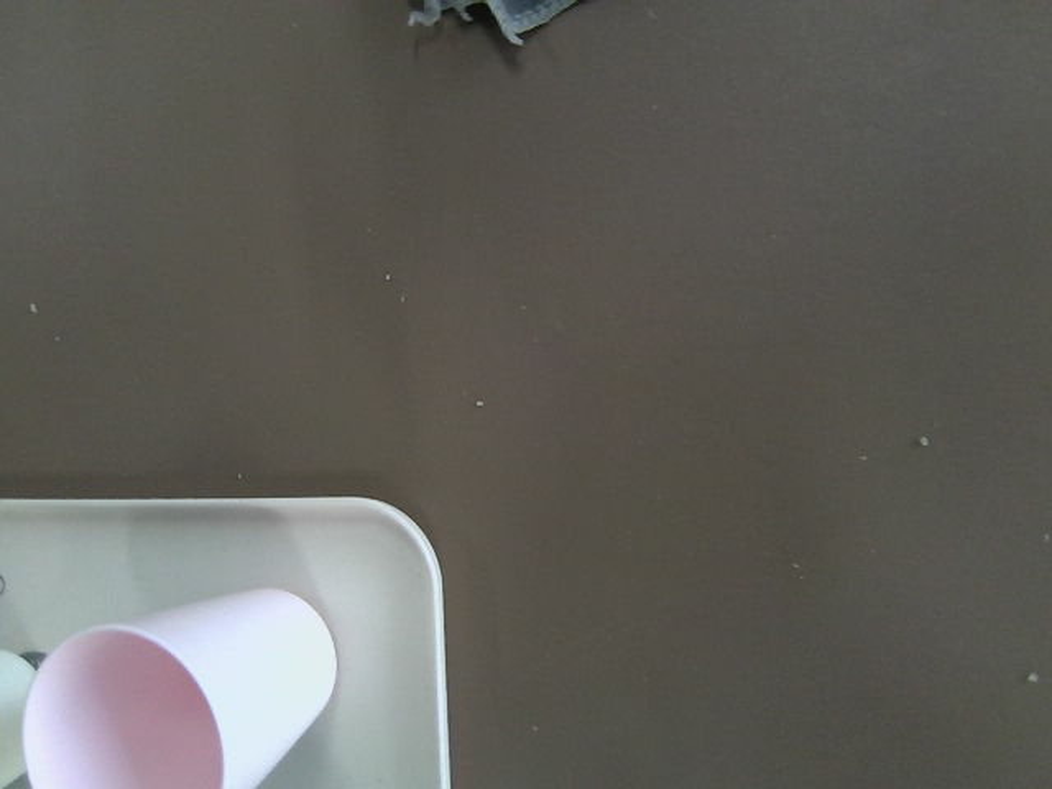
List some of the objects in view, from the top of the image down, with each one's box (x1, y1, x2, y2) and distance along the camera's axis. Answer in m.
1. white tray: [0, 498, 450, 789], 0.335 m
2. pink plastic cup: [23, 590, 337, 789], 0.218 m

